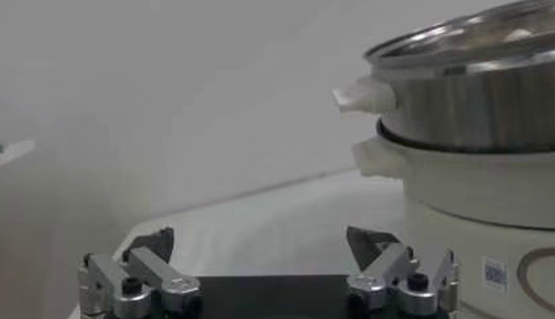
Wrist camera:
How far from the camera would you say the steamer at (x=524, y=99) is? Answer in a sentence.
The steamer at (x=524, y=99) has a depth from the camera of 10.9 in.
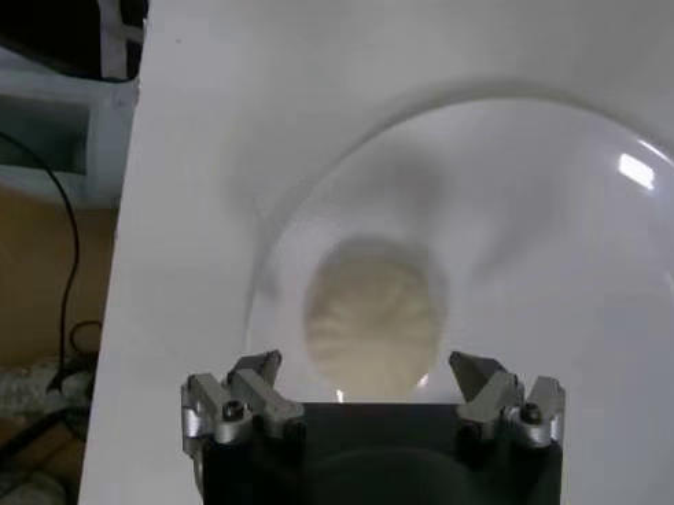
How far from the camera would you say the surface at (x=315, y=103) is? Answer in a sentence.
The surface at (x=315, y=103) has a depth from the camera of 11.5 in.
